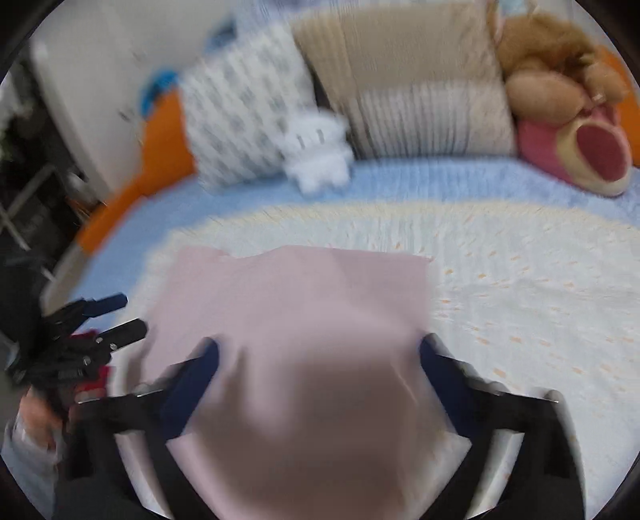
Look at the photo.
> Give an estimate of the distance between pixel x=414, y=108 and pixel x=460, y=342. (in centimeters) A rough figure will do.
Approximately 38 centimeters
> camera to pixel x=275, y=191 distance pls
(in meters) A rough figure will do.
Approximately 0.52 meters
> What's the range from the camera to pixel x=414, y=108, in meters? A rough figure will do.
Approximately 0.35 meters
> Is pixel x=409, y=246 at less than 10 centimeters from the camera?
No
